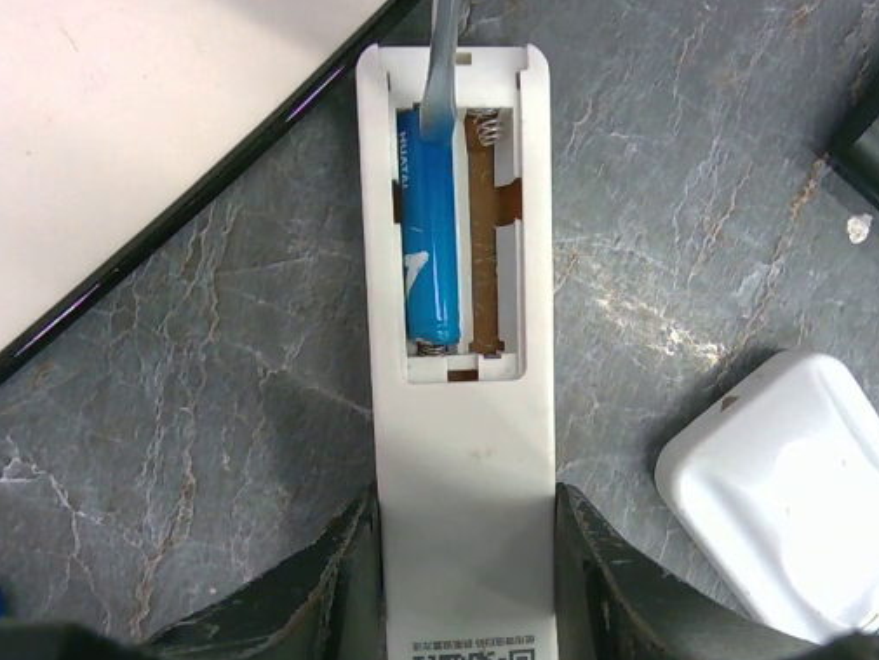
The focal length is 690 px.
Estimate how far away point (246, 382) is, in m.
0.14
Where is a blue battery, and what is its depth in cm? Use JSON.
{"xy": [427, 169], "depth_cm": 12.3}
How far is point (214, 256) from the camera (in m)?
0.14
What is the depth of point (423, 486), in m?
0.13
